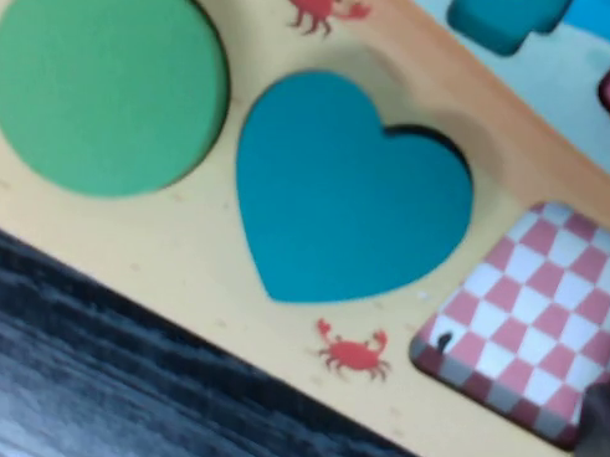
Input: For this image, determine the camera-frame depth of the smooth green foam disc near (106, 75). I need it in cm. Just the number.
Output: 7.5
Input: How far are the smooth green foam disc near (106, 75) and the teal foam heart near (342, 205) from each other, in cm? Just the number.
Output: 2.7
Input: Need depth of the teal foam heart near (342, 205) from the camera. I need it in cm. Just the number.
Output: 7.8
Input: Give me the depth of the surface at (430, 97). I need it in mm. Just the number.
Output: 78
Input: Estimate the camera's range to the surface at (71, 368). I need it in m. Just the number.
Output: 0.119
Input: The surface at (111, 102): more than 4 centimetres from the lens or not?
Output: Yep
